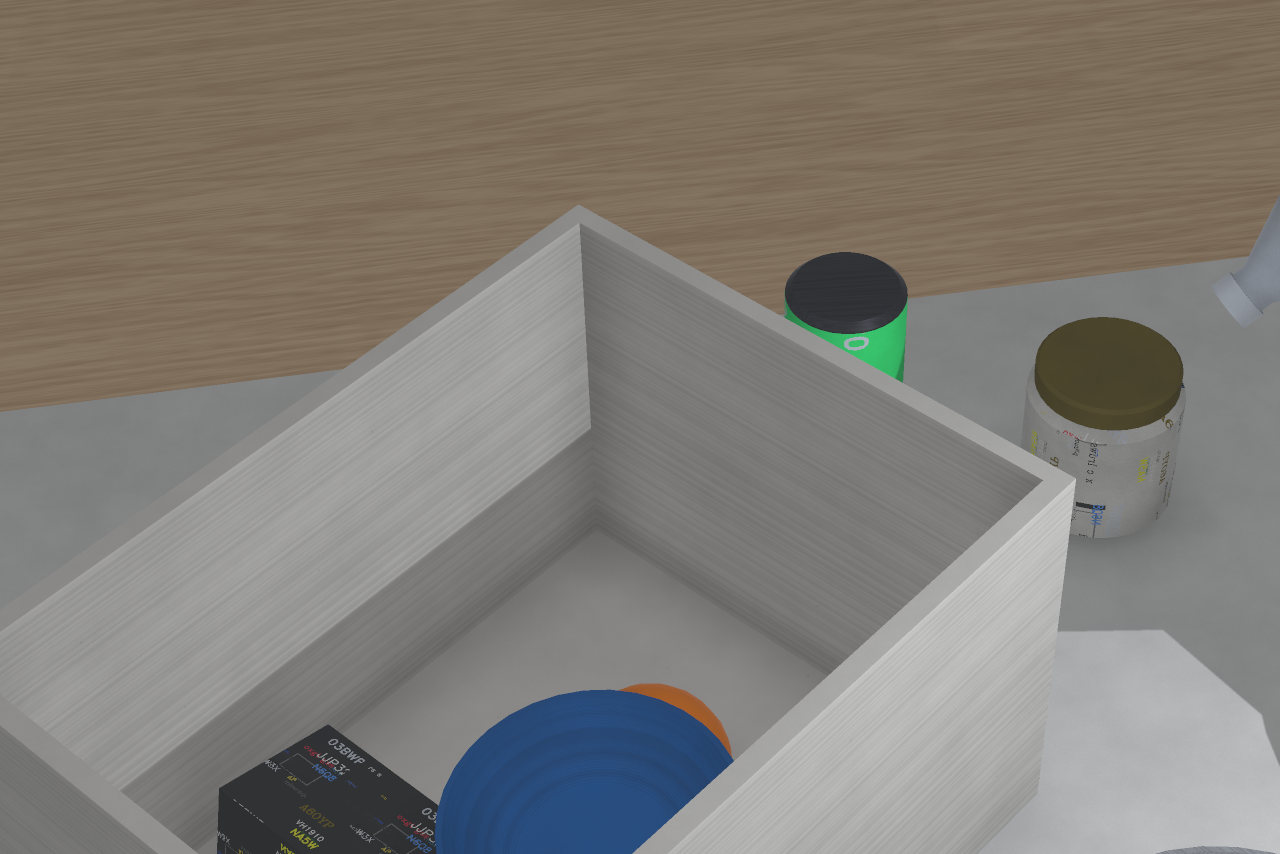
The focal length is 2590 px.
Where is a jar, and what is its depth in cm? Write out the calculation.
Location: (1108, 420)
Edges: (1085, 536), (1116, 318)
Apparent size = sqrt((1116 - 1085)^2 + (536 - 318)^2) = 220 px
Actual size ≈ 11.9 cm
Depth = focal length * actual size / apparent size = 2590 * 11.9 / 220 = 140.1 cm
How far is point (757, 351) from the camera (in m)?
1.24
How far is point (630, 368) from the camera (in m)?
1.32
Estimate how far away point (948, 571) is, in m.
1.10
